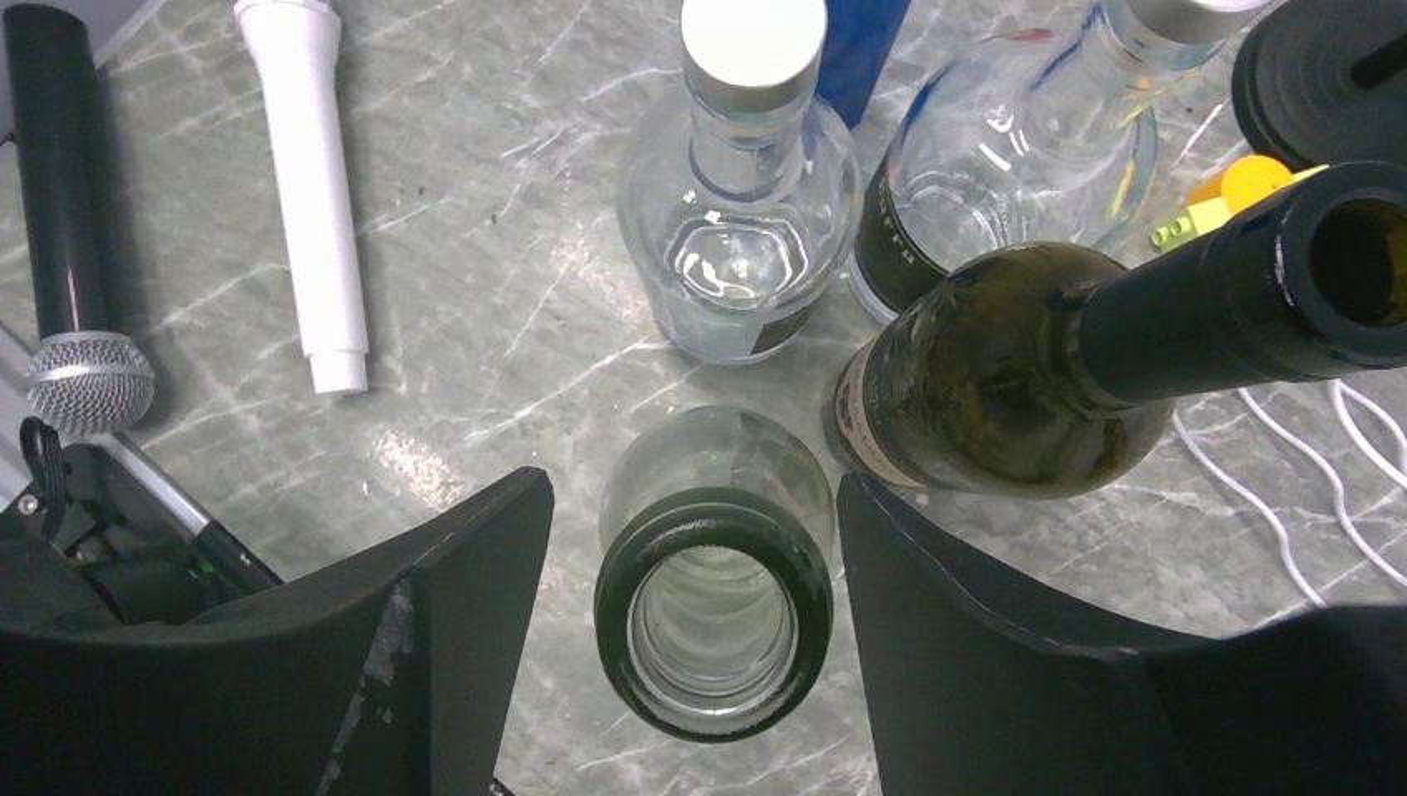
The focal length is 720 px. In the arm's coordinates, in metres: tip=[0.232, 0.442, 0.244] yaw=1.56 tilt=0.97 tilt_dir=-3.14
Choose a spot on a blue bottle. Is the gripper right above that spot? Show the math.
Blue bottle: pixel (866, 45)
Where the gripper would land: (688, 485)
Offset right in the picture ≈ 0.069 m
Offset up in the picture ≈ 0.189 m
Picture right, in the arm's axes = (cos(yaw), sin(yaw)) = (cos(1.56), sin(1.56)) = (0.011, 1.000)
Picture up, in the arm's axes = (-sin(yaw), cos(yaw)) = (-1.000, 0.011)
Move = offset right * picture right + offset up * picture up = 0.069 * (0.011, 1.000) + 0.189 * (-1.000, 0.011) = (-0.188, 0.071) m
Target = tip + move = (0.232, 0.442) + (-0.188, 0.071) = (0.044, 0.513) m
Distance to move = sqrt((-0.188)^2 + 0.071^2) = 0.201 m
Lined up (within 0.02 m)? 0.201 >= 0.02, so no
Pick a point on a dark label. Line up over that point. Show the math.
Dark label: pixel (901, 274)
Where the gripper would land: (688, 485)
Offset right in the picture ≈ 0.083 m
Offset up in the picture ≈ 0.087 m
Picture right, in the arm's axes = (cos(yaw), sin(yaw)) = (cos(1.56), sin(1.56)) = (0.011, 1.000)
Picture up, in the arm's axes = (-sin(yaw), cos(yaw)) = (-1.000, 0.011)
Move = offset right * picture right + offset up * picture up = 0.083 * (0.011, 1.000) + 0.087 * (-1.000, 0.011) = (-0.086, 0.084) m
Target = tip + move = (0.232, 0.442) + (-0.086, 0.084) = (0.146, 0.526) m
Distance to move = sqrt((-0.086)^2 + 0.084^2) = 0.120 m
Lined up before moving (within 0.02 m)? 0.120 >= 0.02, so no
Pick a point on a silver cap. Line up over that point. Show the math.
Silver cap: pixel (754, 40)
Where the gripper would land: (688, 485)
Offset right in the picture ≈ 0.014 m
Offset up in the picture ≈ 0.097 m
Picture right, in the arm's axes = (cos(yaw), sin(yaw)) = (cos(1.56), sin(1.56)) = (0.011, 1.000)
Picture up, in the arm's axes = (-sin(yaw), cos(yaw)) = (-1.000, 0.011)
Move = offset right * picture right + offset up * picture up = 0.014 * (0.011, 1.000) + 0.097 * (-1.000, 0.011) = (-0.097, 0.015) m
Target = tip + move = (0.232, 0.442) + (-0.097, 0.015) = (0.135, 0.457) m
Distance to move = sqrt((-0.097)^2 + 0.015^2) = 0.098 m
Lined up before moving (within 0.02 m)? 0.098 >= 0.02, so no
